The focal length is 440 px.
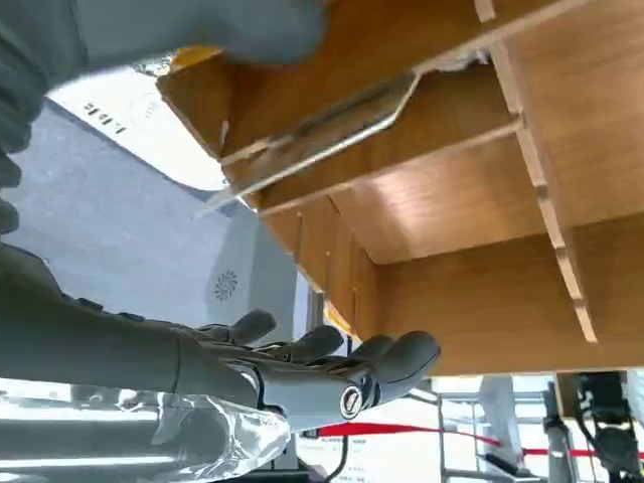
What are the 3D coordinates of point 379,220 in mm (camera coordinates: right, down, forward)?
(29, -10, 220)

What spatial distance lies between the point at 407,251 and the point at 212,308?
3.621 feet

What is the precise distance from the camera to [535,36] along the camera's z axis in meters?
0.143

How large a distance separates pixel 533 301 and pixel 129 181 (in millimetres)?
1789

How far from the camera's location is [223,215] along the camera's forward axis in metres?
1.944

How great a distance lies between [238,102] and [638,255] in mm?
168

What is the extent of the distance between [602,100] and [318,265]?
12.4 centimetres

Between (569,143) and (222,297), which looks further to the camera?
(222,297)

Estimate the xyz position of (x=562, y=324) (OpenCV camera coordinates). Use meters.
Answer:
(0.098, 0.034, 0.180)

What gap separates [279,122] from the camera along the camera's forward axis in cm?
14.7

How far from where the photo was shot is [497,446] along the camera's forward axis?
3.096 meters

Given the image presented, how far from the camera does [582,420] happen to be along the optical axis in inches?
66.05

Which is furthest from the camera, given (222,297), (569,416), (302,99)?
(569,416)

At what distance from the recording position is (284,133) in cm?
14.4

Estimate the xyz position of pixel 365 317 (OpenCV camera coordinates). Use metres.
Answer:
(0.022, 0.039, 0.222)

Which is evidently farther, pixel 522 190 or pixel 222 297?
pixel 222 297

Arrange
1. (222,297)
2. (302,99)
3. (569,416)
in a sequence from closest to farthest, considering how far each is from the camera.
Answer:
(302,99)
(222,297)
(569,416)

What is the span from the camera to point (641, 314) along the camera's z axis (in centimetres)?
16.6

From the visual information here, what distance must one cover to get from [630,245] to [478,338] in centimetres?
7.1

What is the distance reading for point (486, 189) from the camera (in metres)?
0.192

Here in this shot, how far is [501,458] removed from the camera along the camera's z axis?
3.029 metres

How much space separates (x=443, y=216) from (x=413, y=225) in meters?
0.016

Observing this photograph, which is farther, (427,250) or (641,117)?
(427,250)
